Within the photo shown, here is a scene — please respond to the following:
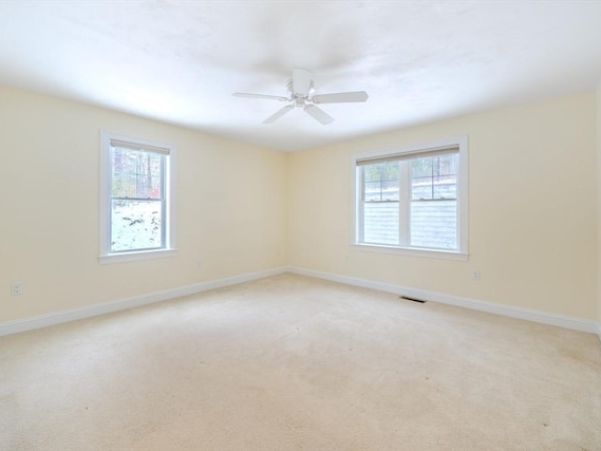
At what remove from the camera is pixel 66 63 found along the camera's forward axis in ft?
7.99

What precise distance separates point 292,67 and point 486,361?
295 cm

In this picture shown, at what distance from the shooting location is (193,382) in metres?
2.10

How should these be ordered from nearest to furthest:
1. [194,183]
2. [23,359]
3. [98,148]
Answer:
[23,359]
[98,148]
[194,183]

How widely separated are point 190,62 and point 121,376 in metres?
2.55

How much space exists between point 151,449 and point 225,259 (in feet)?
11.6

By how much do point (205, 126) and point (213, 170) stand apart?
30.0 inches

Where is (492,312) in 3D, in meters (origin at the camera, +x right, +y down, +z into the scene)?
(2.34, 1.06, 3.69)

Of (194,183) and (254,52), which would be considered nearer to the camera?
(254,52)

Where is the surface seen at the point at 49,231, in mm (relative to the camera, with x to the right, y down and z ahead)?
(-2717, 68, 3101)

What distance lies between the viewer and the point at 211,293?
4.45 m

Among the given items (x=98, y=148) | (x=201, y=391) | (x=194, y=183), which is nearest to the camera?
(x=201, y=391)

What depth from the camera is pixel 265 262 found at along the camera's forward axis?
18.5 feet

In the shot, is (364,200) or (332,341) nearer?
(332,341)

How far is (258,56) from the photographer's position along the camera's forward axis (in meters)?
2.36

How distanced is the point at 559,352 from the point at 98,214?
4921 millimetres

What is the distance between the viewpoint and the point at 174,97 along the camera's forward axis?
124 inches

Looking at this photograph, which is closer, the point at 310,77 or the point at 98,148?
the point at 310,77

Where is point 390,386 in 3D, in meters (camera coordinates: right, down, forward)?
(0.63, 1.14, 2.12)

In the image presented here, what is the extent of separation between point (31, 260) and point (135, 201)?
1276mm

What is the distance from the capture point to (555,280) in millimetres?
3330

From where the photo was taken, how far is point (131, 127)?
3.75m

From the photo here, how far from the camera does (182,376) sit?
218 centimetres
